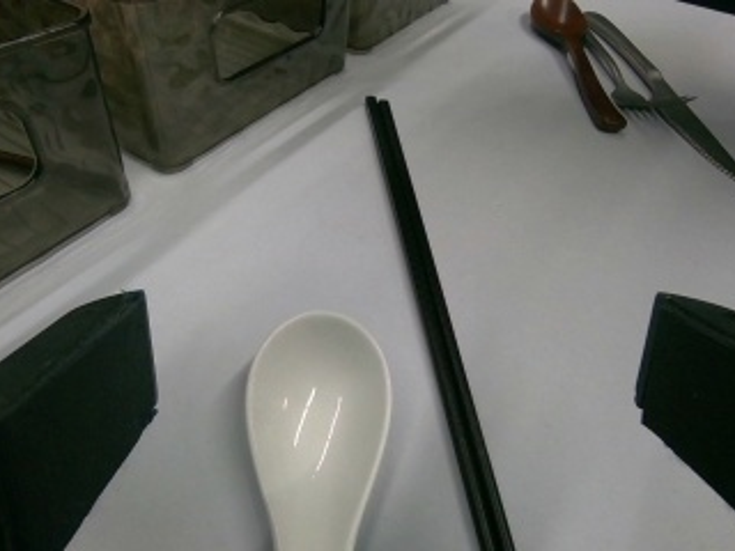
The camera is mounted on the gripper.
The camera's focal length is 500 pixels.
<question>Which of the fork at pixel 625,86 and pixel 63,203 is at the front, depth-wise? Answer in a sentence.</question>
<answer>Between the fork at pixel 625,86 and pixel 63,203, the one more in the foreground is pixel 63,203.</answer>
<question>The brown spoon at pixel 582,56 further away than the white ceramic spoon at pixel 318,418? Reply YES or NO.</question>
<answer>YES.</answer>
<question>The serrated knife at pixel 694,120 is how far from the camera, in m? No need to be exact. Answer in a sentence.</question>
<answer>In camera coordinates, the serrated knife at pixel 694,120 has a depth of 0.31 metres.</answer>
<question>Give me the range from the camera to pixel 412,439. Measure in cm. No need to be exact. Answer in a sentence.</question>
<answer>The camera is separated from pixel 412,439 by 16 centimetres.</answer>
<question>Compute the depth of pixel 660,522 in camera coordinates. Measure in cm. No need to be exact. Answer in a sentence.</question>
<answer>Pixel 660,522 is at a depth of 15 centimetres.</answer>
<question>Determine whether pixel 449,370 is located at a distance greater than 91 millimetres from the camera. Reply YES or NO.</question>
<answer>YES.</answer>
